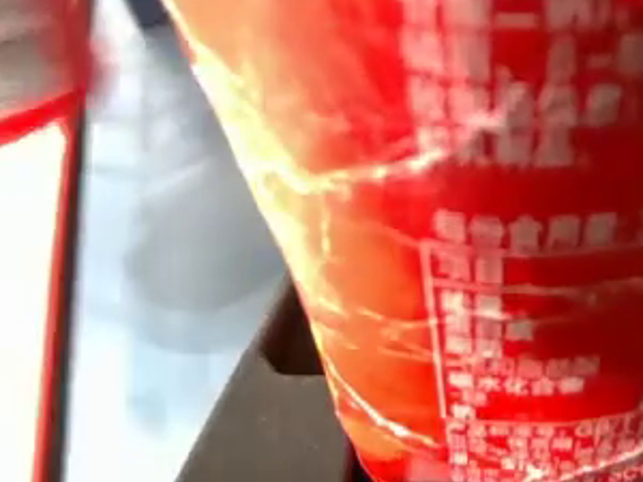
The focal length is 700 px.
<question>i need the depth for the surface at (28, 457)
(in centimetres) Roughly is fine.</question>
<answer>25cm or so.</answer>
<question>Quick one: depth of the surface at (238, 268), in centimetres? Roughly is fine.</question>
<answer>The camera is 28cm from the surface at (238, 268).</answer>
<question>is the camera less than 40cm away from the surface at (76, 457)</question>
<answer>yes</answer>
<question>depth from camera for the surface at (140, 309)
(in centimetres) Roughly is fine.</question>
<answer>About 28cm.</answer>
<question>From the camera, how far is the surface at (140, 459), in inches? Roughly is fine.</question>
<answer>That's 10in.</answer>
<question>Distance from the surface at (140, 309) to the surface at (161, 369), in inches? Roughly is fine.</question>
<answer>Just about 1in.</answer>
